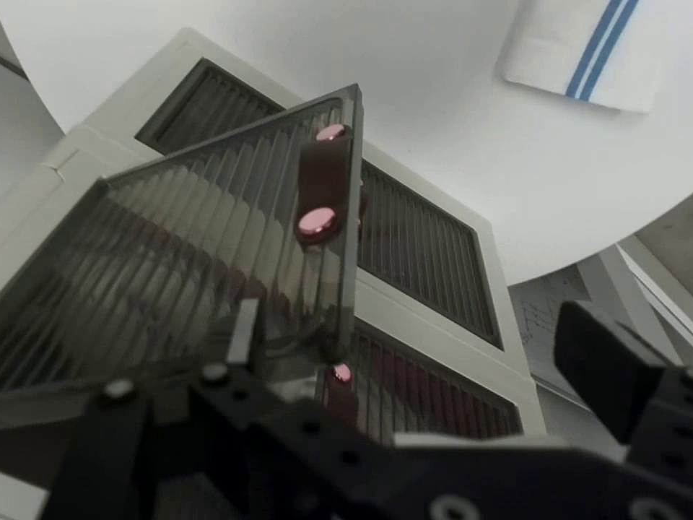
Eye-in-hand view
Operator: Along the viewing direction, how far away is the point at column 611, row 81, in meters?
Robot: 0.570 meters
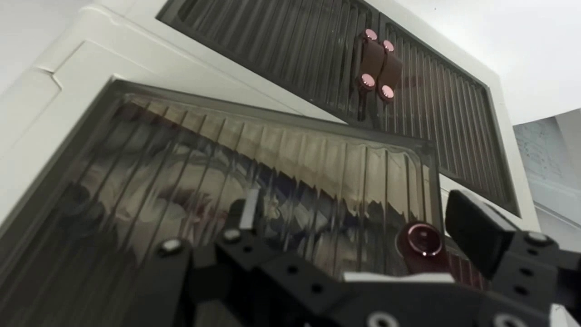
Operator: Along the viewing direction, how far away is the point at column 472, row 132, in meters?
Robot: 0.375 meters
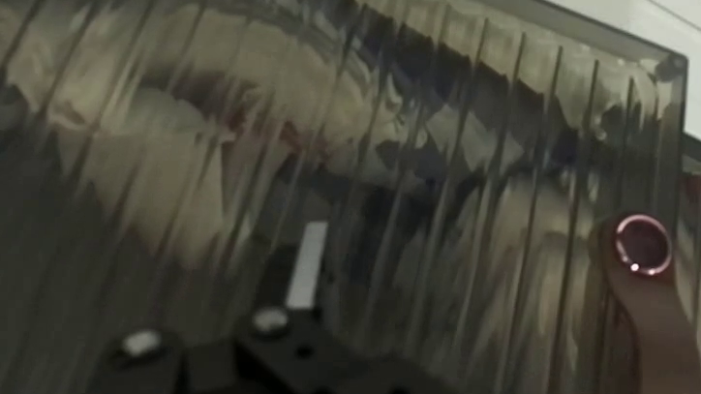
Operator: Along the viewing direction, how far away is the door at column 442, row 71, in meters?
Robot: 0.215 meters
